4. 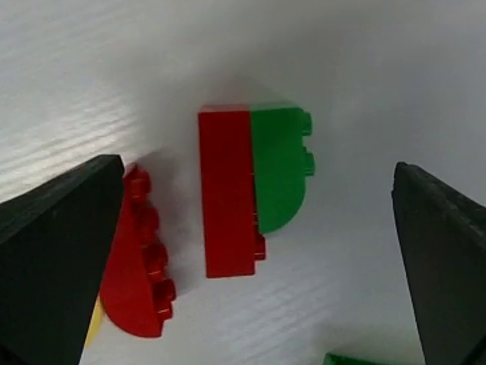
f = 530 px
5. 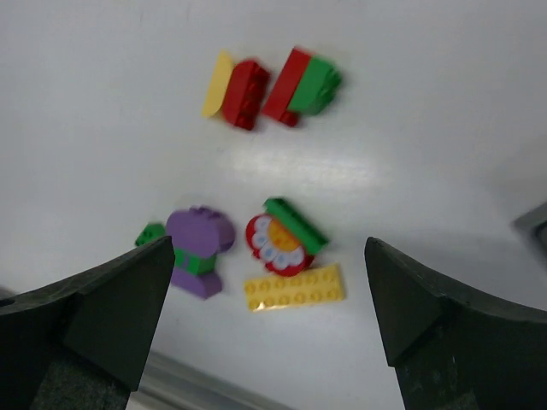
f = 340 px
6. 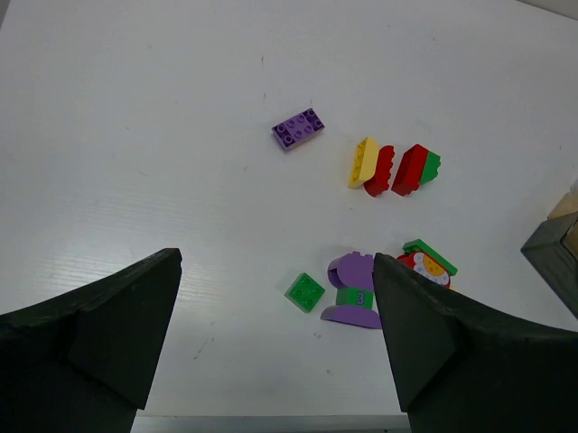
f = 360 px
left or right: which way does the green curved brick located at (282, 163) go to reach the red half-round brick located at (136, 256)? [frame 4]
left

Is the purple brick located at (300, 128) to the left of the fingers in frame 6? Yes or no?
no

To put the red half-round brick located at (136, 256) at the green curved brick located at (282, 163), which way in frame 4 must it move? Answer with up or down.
up

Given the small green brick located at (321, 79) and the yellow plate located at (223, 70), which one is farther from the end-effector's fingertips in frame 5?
the yellow plate

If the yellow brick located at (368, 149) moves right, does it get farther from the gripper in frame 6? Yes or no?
yes

